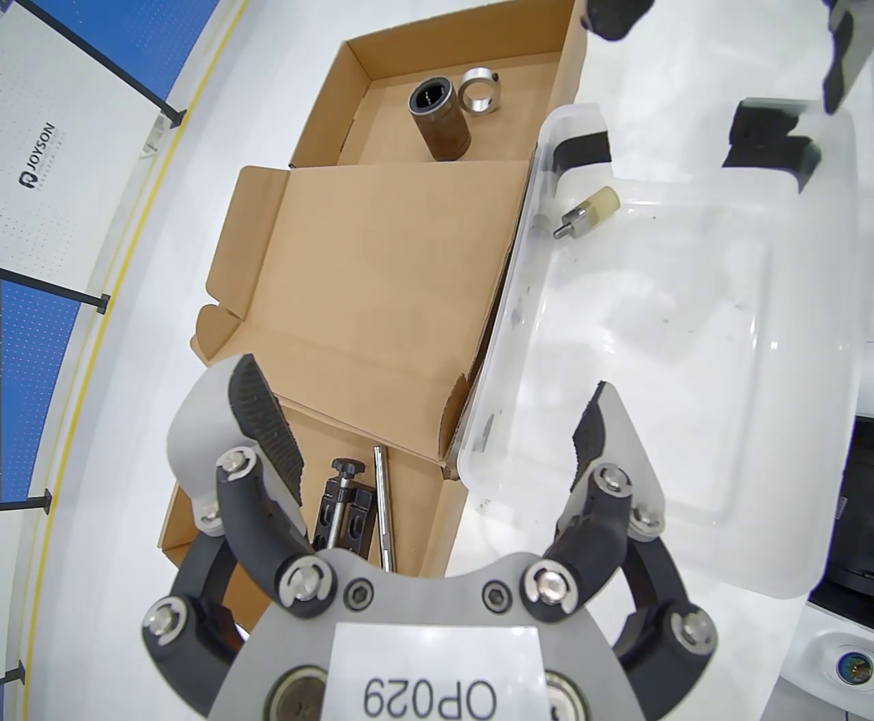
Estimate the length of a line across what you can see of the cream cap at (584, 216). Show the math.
Actual size ≈ 6.3 cm
Edge pixels: (555, 237), (616, 195)
Size in the image = √((616 − 555)² + (237 − 195)²) = 74 px
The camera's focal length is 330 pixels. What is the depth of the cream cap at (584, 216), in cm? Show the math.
Distance = focal length × actual size ÷ size in the image = 330 × 6.3 ÷ 74 = 28.1 cm
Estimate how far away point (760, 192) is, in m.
0.26
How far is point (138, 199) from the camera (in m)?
2.22
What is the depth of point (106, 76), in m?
1.84
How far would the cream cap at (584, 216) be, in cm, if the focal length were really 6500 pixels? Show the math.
Distance = focal length × actual size ÷ size in the image = 6500 × 6.3 ÷ 74 = 553.4 cm
